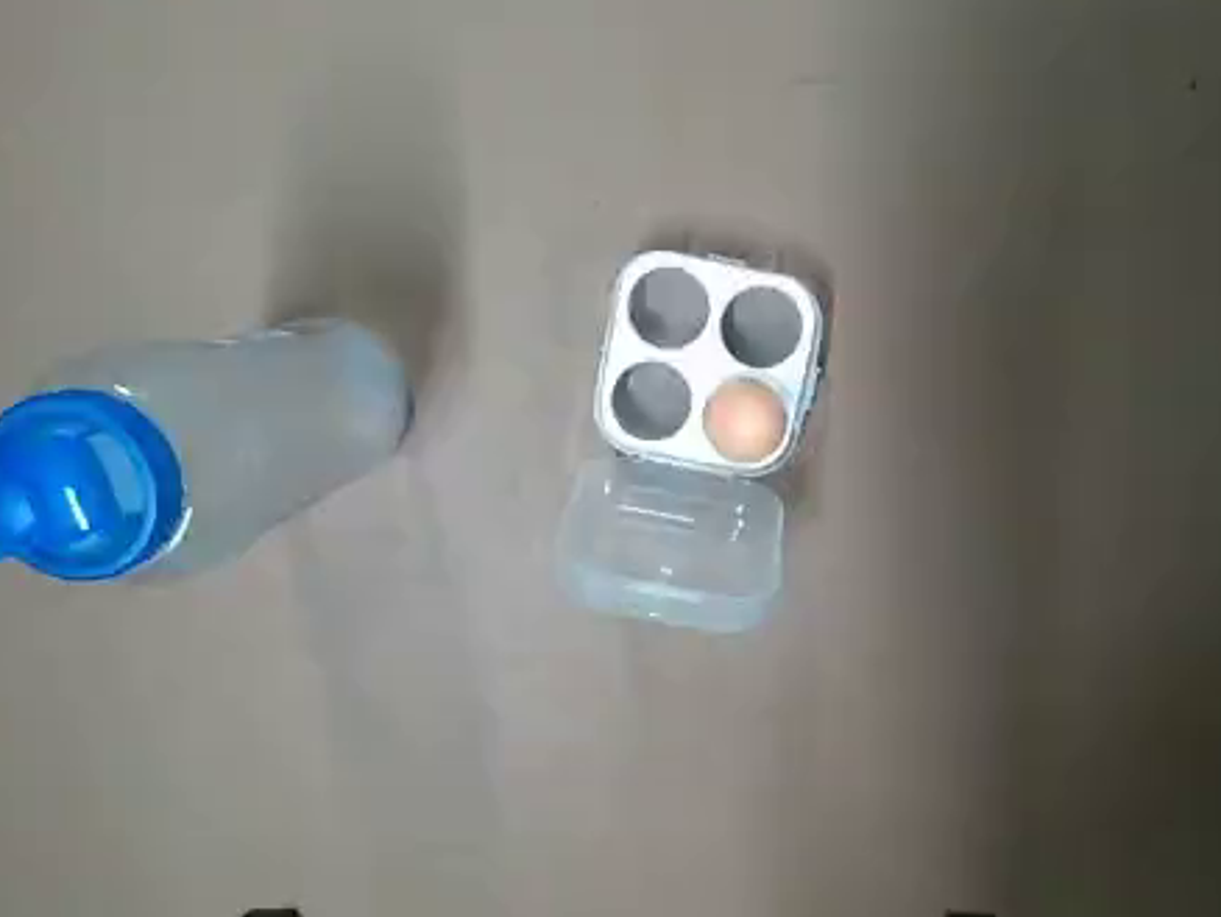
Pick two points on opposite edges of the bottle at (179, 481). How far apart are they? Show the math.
Actual size ≈ 8.6 cm
Edge pixels: (161, 343), (192, 572)
Size in pixels = √((192 − 161)² + (572 − 343)²) = 231 px
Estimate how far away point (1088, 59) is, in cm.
52.7
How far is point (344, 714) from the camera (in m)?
0.637
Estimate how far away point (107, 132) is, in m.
0.551
